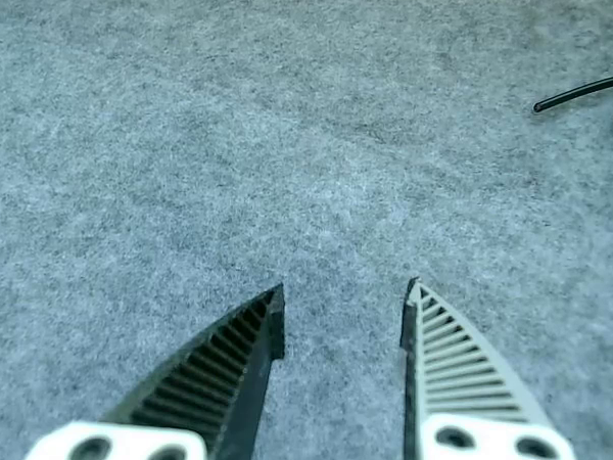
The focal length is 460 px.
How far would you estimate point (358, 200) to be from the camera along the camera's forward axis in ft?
0.612

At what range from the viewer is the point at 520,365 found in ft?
0.490

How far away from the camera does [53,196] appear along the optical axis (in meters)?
0.211

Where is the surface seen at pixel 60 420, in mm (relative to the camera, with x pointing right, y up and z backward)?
(-87, -67, -164)

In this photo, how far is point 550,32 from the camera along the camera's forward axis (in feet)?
0.696

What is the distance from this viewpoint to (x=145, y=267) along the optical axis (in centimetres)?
18.7

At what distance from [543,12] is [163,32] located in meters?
0.194

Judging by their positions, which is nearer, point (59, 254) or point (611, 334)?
point (611, 334)

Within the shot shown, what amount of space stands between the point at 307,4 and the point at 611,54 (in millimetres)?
148

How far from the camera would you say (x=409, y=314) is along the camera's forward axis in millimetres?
119

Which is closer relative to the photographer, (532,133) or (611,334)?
(611,334)

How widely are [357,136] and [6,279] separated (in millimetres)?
160

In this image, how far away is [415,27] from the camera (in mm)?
227

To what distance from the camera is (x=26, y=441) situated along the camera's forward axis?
162 millimetres

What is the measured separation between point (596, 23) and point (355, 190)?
141mm

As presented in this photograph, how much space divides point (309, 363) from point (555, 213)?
107 millimetres

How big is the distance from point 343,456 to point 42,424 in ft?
0.350

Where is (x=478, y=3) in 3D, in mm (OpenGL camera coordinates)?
(85, 112, -228)

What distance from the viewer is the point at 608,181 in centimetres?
17.4

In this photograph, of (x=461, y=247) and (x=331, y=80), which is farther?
(x=331, y=80)

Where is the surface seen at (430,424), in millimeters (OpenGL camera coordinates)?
(21, -33, -78)
